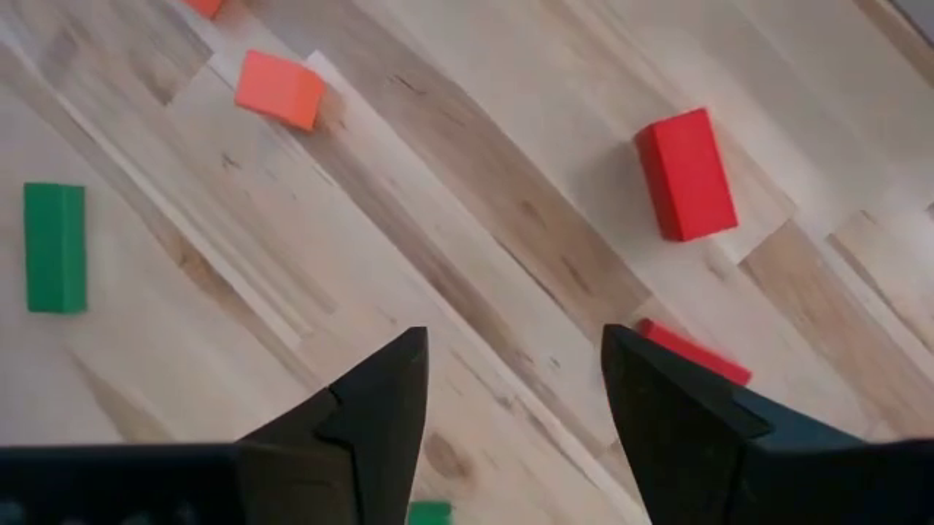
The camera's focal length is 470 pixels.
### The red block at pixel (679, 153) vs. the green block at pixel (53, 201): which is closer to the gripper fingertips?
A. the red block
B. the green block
A.

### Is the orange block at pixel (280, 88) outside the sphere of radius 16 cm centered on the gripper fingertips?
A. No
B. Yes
B.

